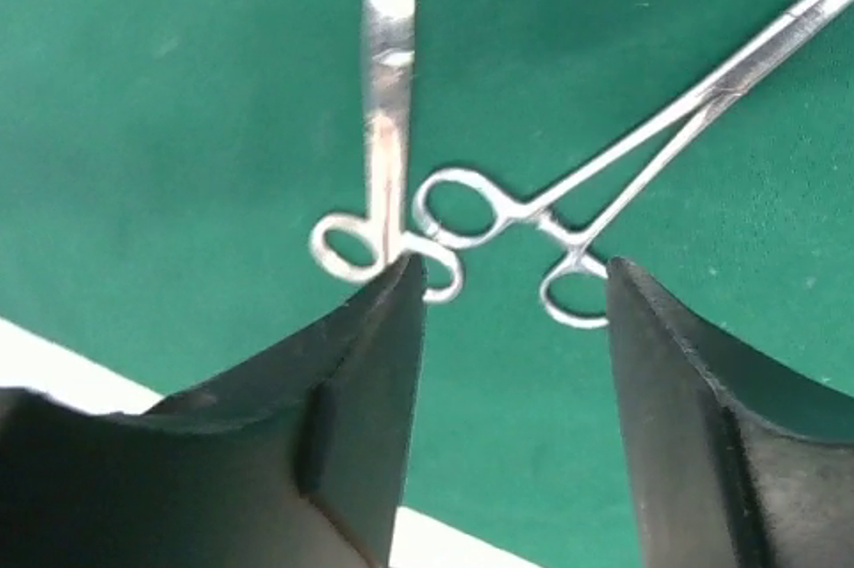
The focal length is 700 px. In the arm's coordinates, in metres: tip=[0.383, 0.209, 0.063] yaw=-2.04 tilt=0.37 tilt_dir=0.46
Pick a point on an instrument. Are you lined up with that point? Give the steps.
Instrument: at (702, 105)
Where the gripper would land: (570, 149)
Error right in the picture ≈ 0.032 m
Error up in the picture ≈ 0.019 m
Picture right, in the arm's axes = (cos(yaw), sin(yaw)) = (cos(-2.04), sin(-2.04)) = (-0.452, -0.892)
Picture up, in the arm's axes = (-sin(yaw), cos(yaw)) = (0.892, -0.452)
Move = error right × picture right + error up × picture up = 0.032 × (-0.452, -0.892) + 0.019 × (0.892, -0.452) = (0.002, -0.037) m
Target = tip + move = (0.383, 0.209) + (0.002, -0.037) = (0.385, 0.172) m
Length of the move = √(0.002² + (-0.037)²) = 0.037 m
Lined up (within 0.02 m)? 0.037 ≥ 0.02, so no
